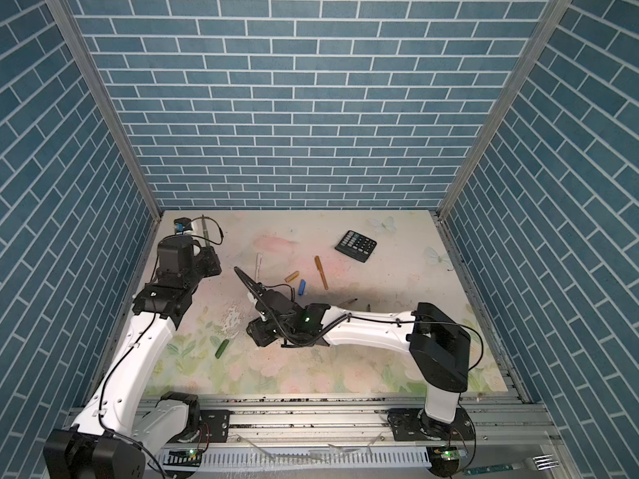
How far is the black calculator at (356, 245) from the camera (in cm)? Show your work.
Edge pixels: (341, 238), (371, 252)
Actual span: about 11.6 cm
Span in the image = sqrt((371 - 341)^2 + (252 - 238)^2) = 33 px
Focal length: about 300 px
Depth = focal length * actual span / span in the image = 300 * 11.6 / 33 = 105.5 cm
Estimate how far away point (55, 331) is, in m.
0.726
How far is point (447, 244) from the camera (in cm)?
118.8
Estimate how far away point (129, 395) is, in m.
0.421
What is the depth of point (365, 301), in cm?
99.4
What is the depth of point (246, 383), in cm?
82.4
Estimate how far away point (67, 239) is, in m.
0.763
